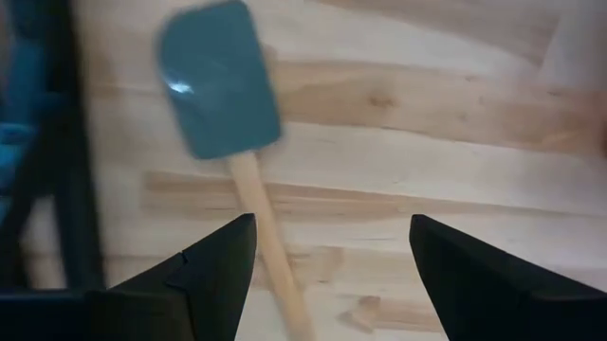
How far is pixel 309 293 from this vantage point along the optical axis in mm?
253

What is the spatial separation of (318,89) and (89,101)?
14.9cm

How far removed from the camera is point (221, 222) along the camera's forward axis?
22.9cm

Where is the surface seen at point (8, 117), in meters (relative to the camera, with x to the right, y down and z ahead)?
(-0.161, -0.030, 0.164)

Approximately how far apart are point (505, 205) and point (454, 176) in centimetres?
4.8

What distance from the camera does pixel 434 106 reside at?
20.4 centimetres

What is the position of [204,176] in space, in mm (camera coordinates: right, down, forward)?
(-72, 2, 217)

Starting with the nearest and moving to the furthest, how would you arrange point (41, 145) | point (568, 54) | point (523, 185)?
point (41, 145)
point (568, 54)
point (523, 185)

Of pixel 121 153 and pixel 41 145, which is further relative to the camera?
pixel 121 153

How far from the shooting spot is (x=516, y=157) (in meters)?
0.217

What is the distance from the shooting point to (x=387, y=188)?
223 mm

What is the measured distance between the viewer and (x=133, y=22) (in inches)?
7.23

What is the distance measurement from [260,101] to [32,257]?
0.201m

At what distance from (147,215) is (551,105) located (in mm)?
294

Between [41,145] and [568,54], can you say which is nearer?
[41,145]

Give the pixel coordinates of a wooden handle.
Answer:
(258, 213)

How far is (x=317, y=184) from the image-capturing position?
22.1 cm

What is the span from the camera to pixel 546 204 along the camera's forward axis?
0.754 ft
